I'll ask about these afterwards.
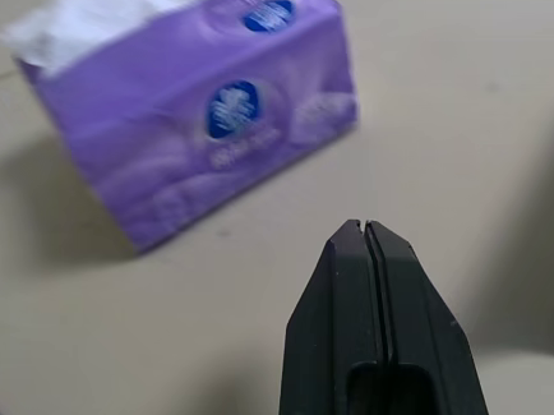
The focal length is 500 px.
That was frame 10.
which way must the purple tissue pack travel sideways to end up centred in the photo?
right

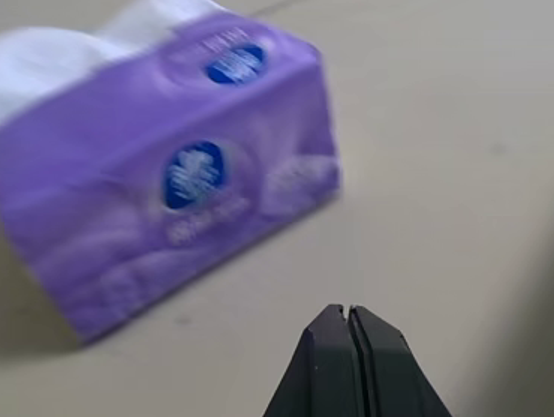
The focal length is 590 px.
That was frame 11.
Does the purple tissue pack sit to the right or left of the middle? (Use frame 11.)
left

